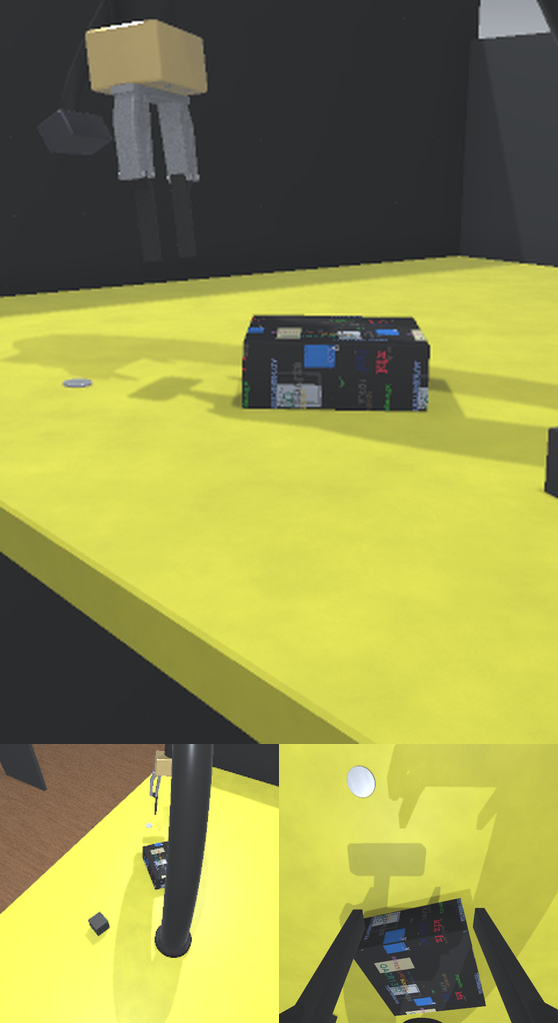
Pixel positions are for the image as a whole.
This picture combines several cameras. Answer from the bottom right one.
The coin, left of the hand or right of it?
left
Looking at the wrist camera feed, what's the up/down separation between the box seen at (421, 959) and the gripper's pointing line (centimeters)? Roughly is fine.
9 down
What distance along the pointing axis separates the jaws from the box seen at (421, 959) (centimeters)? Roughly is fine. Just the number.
6
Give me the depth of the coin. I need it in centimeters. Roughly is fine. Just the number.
16
